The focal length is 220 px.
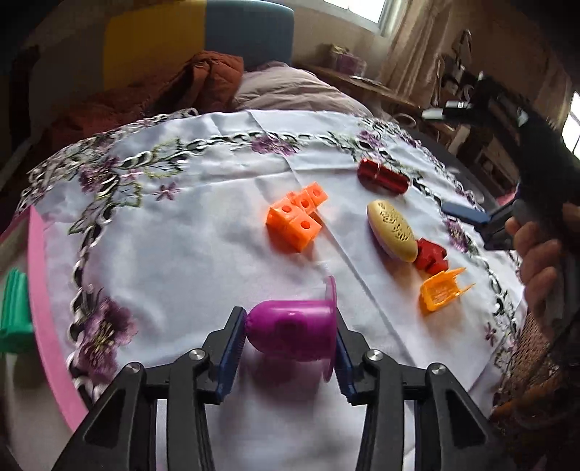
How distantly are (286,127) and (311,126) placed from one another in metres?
0.049

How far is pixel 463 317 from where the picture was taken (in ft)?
0.527

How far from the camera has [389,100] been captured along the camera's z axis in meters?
0.743

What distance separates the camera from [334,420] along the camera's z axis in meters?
0.101

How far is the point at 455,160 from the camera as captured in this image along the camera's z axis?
1.577 feet

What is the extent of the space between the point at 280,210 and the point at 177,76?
0.566 metres

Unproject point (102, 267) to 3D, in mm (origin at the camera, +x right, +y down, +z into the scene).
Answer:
(-136, 11, 124)

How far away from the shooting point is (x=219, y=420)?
92mm

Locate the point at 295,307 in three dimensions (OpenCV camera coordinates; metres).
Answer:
(0.005, 0.025, 0.099)

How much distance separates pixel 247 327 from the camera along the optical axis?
10.5cm

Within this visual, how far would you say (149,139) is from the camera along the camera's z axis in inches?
9.20

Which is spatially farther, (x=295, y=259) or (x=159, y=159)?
(x=159, y=159)

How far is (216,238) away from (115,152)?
8.53 inches

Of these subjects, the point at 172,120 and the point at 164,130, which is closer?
the point at 164,130

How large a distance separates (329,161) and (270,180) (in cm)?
9.8

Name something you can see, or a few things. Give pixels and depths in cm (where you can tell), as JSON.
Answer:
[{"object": "embroidered white cloth", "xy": [181, 261], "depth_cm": 14.6}, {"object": "yellow oval case", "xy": [392, 230], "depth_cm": 17.7}, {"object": "orange clip", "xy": [440, 294], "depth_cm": 15.9}, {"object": "red cylinder", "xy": [382, 178], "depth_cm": 25.0}, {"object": "rust jacket", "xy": [203, 83], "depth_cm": 40.0}, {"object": "wicker basket", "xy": [526, 362]}]

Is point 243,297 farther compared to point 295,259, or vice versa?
point 295,259

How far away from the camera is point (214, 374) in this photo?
6.9 centimetres
